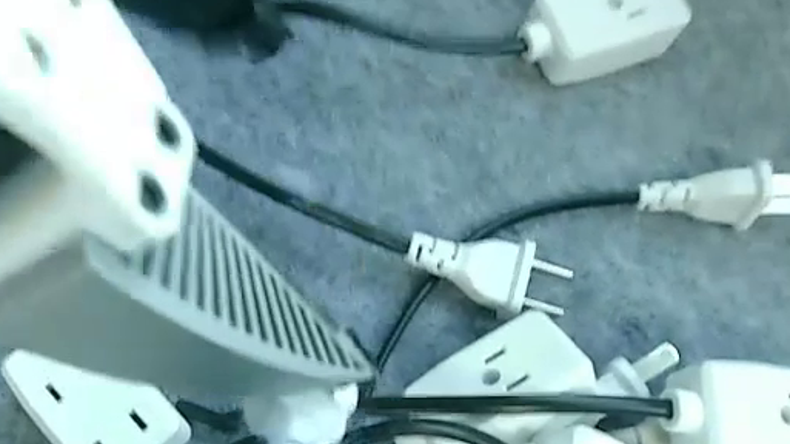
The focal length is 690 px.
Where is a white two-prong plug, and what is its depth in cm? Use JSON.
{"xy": [490, 270], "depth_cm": 21.4}
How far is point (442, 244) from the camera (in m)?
0.217
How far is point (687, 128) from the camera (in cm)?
24.7
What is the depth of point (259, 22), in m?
0.138
